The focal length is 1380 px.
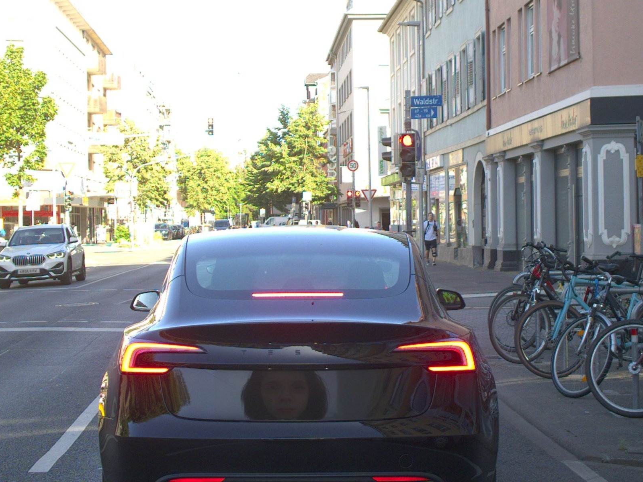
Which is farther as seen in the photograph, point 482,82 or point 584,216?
point 482,82

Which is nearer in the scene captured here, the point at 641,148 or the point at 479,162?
the point at 641,148

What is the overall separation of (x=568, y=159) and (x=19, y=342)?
18.2m

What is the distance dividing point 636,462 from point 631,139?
1941cm

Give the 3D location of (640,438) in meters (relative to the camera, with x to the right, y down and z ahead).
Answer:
(2.16, 1.32, 9.37)

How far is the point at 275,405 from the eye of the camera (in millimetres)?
5748

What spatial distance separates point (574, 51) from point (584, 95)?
1.21 metres

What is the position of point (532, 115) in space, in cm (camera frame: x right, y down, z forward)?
(537, -316, 3514)

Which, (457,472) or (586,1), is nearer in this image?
(457,472)

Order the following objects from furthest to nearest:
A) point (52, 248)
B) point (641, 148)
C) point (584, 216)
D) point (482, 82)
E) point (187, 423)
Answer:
point (482, 82) → point (52, 248) → point (584, 216) → point (641, 148) → point (187, 423)

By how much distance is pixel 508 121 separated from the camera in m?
38.6

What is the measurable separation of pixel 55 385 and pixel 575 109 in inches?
770

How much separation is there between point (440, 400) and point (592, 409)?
5163mm

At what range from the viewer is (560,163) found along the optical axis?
32390mm

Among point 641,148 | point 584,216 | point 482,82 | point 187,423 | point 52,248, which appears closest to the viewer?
point 187,423

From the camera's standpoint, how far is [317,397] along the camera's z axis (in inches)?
226

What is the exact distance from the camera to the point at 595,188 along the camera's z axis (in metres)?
27.8

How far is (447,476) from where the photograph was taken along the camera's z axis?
5.67 metres

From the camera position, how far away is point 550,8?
32.9 metres

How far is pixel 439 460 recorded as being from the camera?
5809 millimetres

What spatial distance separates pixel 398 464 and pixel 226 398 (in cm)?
77

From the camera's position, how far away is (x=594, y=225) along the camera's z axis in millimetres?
30176

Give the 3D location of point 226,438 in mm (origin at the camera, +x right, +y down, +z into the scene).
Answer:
(-397, 821, 5771)
